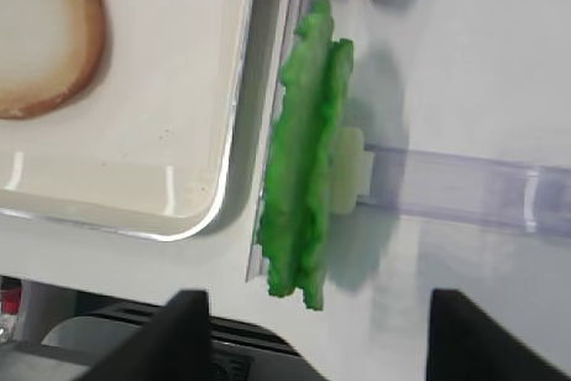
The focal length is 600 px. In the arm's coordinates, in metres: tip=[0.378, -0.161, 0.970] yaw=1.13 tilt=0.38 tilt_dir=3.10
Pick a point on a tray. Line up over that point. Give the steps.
Tray: pixel (131, 161)
Going straight down, the gripper lands at: (373, 243)
Offset right in the image ≈ -0.134 m
Offset up in the image ≈ 0.043 m
Image right, in the arm's axes = (cos(yaw), sin(yaw)) = (cos(1.13), sin(1.13)) = (0.427, 0.904)
Image up, in the arm's axes = (-sin(yaw), cos(yaw)) = (-0.904, 0.427)
Move = offset right × image right + offset up × image up = -0.134 × (0.427, 0.904) + 0.043 × (-0.904, 0.427) = (-0.096, -0.103) m
New position = tip + move = (0.378, -0.161) + (-0.096, -0.103) = (0.282, -0.264) m
Length of the move = √((-0.096)² + (-0.103)²) = 0.141 m
Lined up to begin with (within 0.02 m)? 0.141 ≥ 0.02, so no
